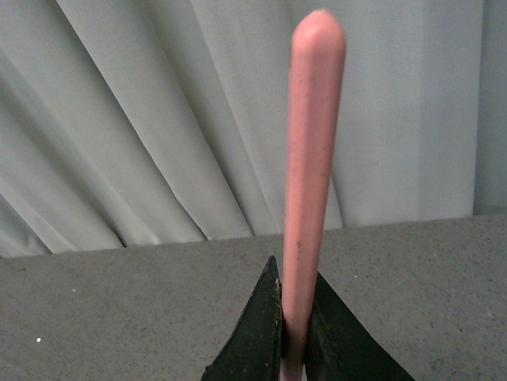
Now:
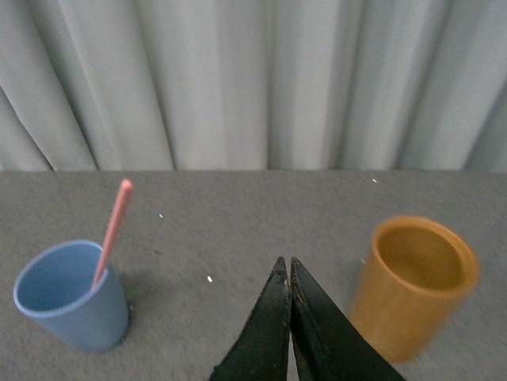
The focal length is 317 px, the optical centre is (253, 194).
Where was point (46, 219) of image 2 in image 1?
[218, 310]
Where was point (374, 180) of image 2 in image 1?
out of view
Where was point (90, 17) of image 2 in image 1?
[246, 74]
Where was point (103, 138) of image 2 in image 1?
[258, 201]
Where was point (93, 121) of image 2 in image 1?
[247, 185]
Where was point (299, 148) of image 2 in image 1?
out of view
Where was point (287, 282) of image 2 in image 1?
on the gripper
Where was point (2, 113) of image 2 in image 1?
[158, 192]
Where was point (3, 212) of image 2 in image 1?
[173, 300]
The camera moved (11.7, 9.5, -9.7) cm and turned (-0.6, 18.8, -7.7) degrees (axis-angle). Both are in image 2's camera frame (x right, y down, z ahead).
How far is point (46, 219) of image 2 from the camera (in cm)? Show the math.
Same point in image 1: (218, 310)
Lens distortion: small
Corrected for the turn = (218, 310) rotated by (0.6, -18.8, 7.7) degrees = (88, 305)
Disparity in y = 305 − 219 = 86 px
Pixels from centre = 305 − 194 = 111 px
Depth = (focal length × move down − pixels from centre × move ahead) ÷ disparity = (317 × 9.5 − 111 × (-9.7)) ÷ 86 = (3011.5 − (-1076.7)) ÷ 86 = 4088.2 ÷ 86 = 47.5 cm
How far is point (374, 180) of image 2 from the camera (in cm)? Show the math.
Same point in image 1: out of view, so can't triangulate
Depth by eye ≈ 54.3 cm
